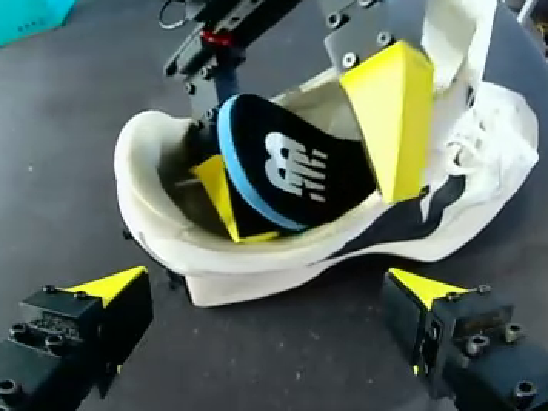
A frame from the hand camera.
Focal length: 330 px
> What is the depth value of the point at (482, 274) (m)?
0.203 metres
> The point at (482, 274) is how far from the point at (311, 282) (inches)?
5.1 inches
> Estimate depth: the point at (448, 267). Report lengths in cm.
20.7 centimetres
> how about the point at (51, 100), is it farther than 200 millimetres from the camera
yes
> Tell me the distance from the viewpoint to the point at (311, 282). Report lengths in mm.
206 millimetres
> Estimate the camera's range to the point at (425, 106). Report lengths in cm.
8.5 centimetres
